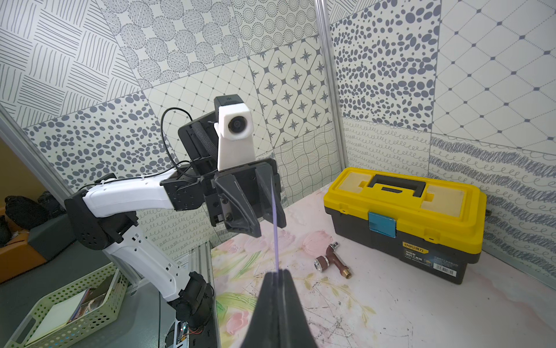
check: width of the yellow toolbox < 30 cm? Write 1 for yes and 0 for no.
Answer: 1
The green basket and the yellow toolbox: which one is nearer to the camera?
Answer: That's the yellow toolbox.
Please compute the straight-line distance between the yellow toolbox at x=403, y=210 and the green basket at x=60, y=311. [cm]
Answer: Best guess: 117.7 cm.
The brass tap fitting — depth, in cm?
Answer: It's about 60.0 cm away.
